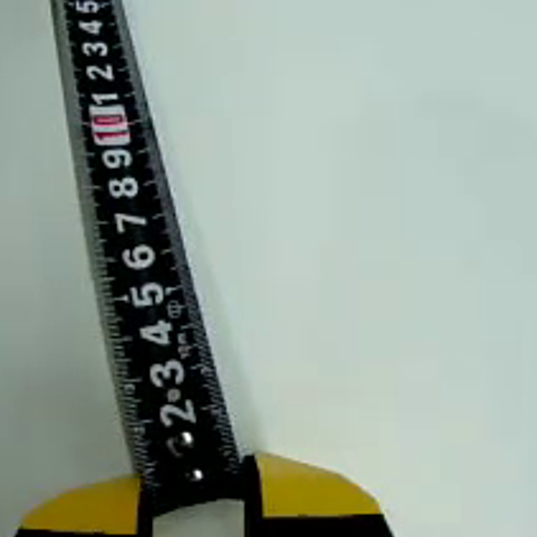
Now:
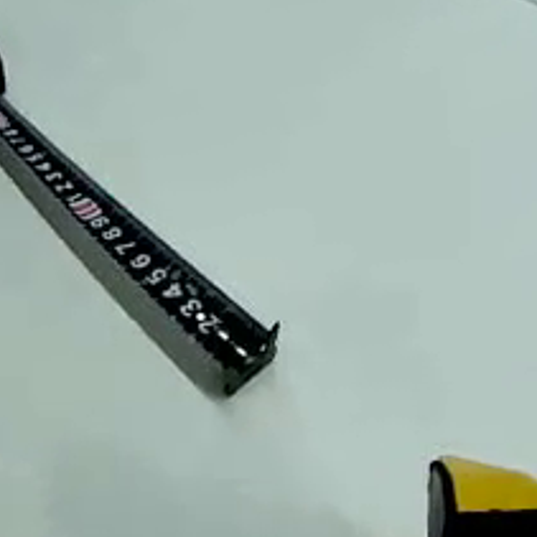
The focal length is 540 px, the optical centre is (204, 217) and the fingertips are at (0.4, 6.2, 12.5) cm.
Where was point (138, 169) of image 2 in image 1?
[237, 45]
